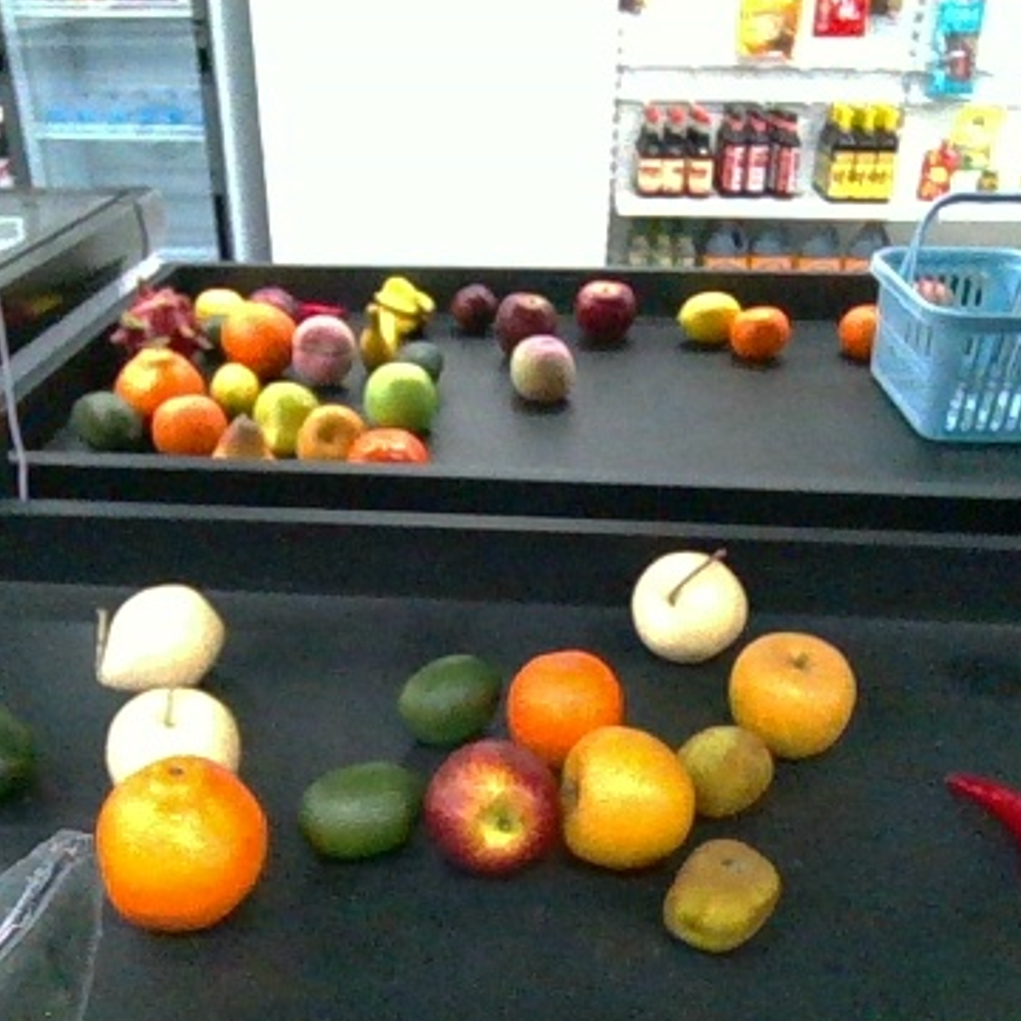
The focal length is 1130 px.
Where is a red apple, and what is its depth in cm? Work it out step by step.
Location: (494, 792)
Edges: (423, 808), (560, 808)
Span in pixels = 560 - 423 = 137 px
Real span ≈ 8.4 cm
Distance from the camera = focal length * real span / span in pixels = 1130 * 8.4 / 137 = 69.3 cm
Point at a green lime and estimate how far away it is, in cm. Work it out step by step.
Location: (361, 809)
Edges: (299, 809), (418, 809)
Span in pixels = 418 - 299 = 119 px
Real span ≈ 7.4 cm
Distance from the camera = focal length * real span / span in pixels = 1130 * 7.4 / 119 = 70.3 cm
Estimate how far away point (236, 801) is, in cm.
64.2
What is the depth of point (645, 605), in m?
0.900
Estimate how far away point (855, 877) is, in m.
0.698
